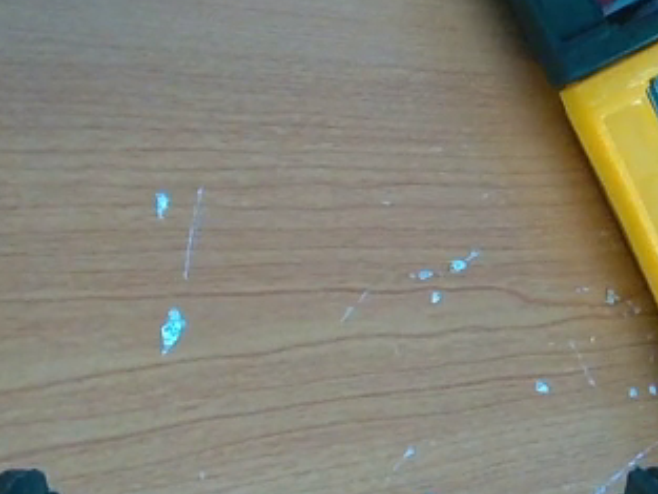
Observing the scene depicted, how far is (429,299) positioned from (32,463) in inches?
5.71

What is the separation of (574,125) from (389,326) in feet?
0.363

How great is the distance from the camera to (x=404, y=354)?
0.289 metres

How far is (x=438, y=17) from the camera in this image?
32.2cm

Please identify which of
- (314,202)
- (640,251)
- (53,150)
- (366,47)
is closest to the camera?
(53,150)

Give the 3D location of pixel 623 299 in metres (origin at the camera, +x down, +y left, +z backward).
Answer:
(0.022, -0.125, -0.351)

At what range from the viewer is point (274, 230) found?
271 mm

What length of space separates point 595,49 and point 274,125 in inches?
4.98

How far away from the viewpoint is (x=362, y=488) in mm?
273

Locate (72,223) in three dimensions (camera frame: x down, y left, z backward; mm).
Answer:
(-7, 74, -237)

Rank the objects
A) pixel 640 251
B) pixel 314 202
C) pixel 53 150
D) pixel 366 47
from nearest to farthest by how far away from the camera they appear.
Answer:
1. pixel 53 150
2. pixel 314 202
3. pixel 366 47
4. pixel 640 251

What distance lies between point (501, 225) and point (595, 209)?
0.182ft

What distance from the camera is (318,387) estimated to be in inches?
10.64

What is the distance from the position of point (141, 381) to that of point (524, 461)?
151 millimetres

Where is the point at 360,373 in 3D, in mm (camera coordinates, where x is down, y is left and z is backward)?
(42, -11, -280)

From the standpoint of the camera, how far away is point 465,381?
0.301m

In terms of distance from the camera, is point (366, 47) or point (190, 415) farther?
point (366, 47)

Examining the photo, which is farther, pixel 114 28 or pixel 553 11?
pixel 553 11

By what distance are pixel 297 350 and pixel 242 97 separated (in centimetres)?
8.5

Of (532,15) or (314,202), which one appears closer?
(314,202)

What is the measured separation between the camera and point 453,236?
0.309m

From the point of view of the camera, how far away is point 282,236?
0.893ft

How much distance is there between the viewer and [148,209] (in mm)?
250
